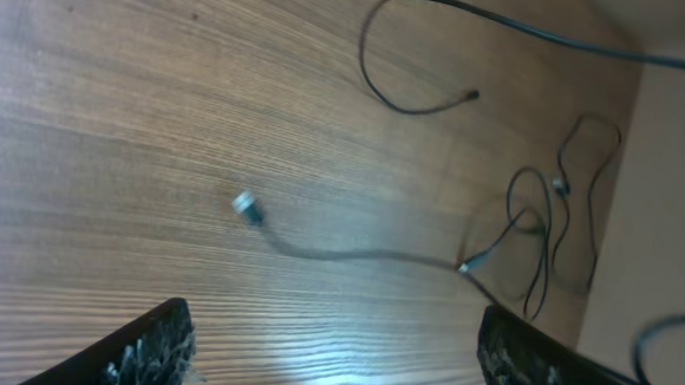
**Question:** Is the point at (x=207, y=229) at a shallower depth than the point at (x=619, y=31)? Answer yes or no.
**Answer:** Yes.

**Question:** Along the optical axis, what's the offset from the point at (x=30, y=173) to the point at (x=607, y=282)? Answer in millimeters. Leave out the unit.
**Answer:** 461

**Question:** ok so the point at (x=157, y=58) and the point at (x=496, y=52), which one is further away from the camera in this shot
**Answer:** point at (x=496, y=52)

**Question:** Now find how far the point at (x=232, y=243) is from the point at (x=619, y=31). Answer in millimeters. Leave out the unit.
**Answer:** 761

